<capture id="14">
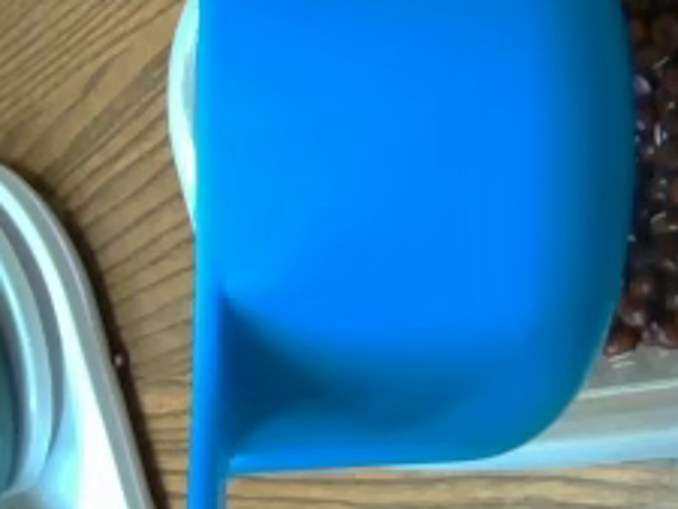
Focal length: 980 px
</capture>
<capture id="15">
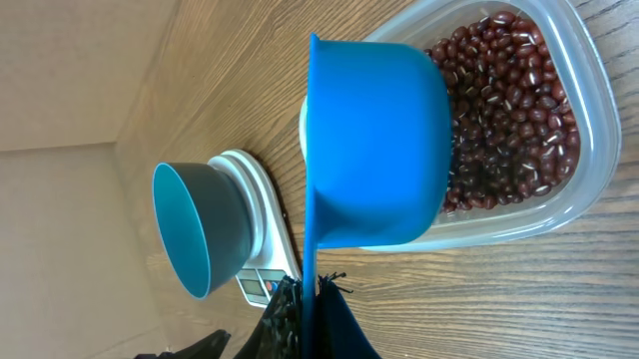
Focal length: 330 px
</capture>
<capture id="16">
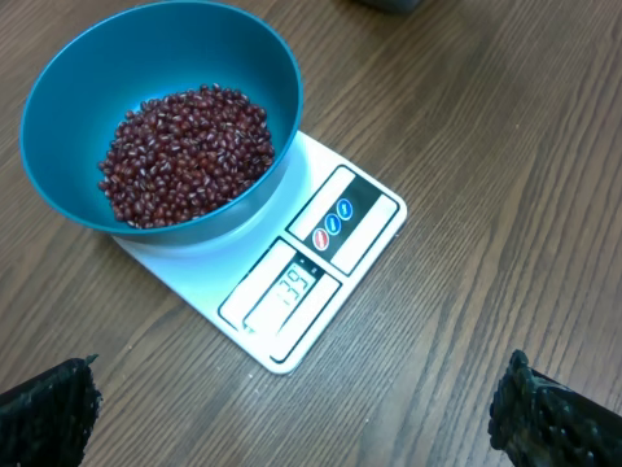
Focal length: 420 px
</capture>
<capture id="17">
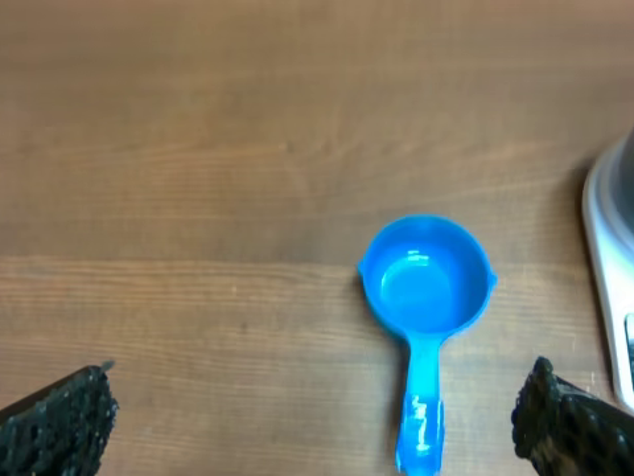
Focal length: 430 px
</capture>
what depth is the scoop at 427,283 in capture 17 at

The image puts the scoop at 427,283 in capture 17 at a depth of 33.5 cm.

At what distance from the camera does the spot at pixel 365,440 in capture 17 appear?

Relative to the camera, the spot at pixel 365,440 in capture 17 sits at a depth of 29.5 cm.

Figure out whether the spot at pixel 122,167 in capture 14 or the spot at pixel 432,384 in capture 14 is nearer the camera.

Of the two, the spot at pixel 432,384 in capture 14 and the spot at pixel 122,167 in capture 14, the one nearest the camera is the spot at pixel 432,384 in capture 14.

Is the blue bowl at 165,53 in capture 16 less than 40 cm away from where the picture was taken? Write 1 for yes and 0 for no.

1

